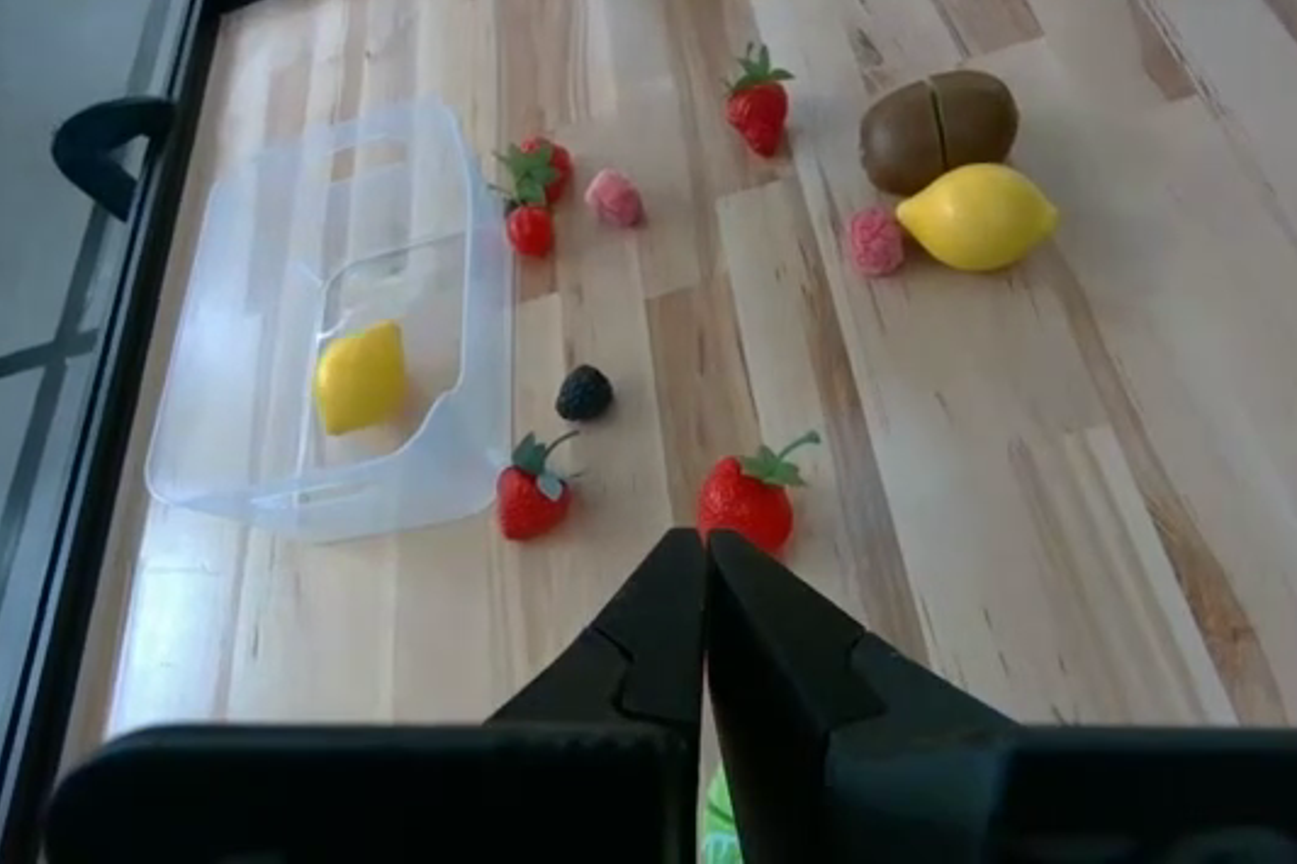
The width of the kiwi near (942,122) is 3.8 cm.
